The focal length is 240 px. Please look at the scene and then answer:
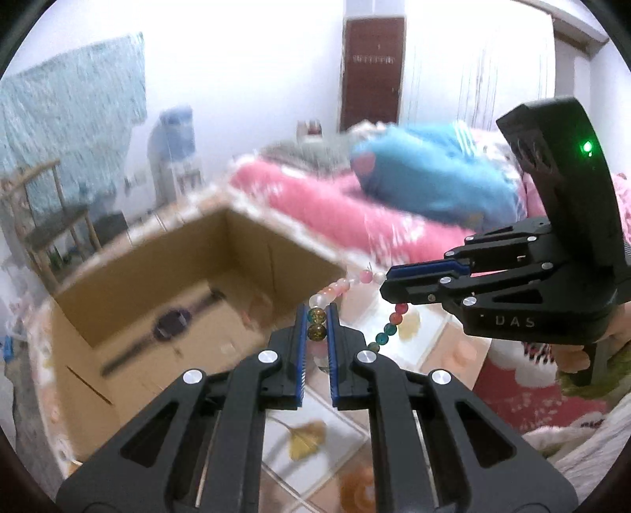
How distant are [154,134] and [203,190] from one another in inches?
52.17

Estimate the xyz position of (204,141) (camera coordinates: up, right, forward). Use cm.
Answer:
(89.1, -92.2, 166.6)

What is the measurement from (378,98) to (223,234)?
2.77 m

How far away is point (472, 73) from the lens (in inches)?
62.06

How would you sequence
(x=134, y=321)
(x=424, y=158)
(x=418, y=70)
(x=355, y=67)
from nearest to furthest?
(x=134, y=321) < (x=424, y=158) < (x=418, y=70) < (x=355, y=67)

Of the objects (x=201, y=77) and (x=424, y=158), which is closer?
(x=424, y=158)

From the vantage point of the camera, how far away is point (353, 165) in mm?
563

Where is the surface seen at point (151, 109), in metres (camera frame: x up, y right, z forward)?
(1.009, -1.191, 1.205)

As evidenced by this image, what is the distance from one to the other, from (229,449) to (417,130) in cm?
99.5

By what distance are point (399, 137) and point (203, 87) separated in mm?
1736

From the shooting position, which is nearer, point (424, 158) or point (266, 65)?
point (424, 158)

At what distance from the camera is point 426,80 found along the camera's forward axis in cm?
191.3

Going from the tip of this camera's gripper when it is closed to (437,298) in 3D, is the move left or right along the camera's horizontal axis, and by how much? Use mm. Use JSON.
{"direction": "right", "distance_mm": 69}

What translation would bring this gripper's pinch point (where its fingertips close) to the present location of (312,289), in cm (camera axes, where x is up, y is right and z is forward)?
(-0.9, -0.6, 14.8)

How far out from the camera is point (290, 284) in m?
0.30

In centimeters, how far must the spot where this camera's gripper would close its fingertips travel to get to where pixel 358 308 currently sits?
20.4

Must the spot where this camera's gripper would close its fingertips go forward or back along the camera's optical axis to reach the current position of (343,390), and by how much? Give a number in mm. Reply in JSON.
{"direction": "back", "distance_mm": 63}

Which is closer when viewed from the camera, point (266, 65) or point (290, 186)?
point (290, 186)

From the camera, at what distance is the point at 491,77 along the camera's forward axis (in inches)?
57.86

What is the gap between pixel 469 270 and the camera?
132 mm

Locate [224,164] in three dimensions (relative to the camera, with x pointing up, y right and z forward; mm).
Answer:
(761, -818, 1923)

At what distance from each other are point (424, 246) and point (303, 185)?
0.33 m

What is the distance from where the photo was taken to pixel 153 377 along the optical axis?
210mm

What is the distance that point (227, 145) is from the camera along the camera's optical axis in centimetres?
184.8

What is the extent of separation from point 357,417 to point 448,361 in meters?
0.13

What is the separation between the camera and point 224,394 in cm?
6.3

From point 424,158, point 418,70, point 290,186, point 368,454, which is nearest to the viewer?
point 368,454
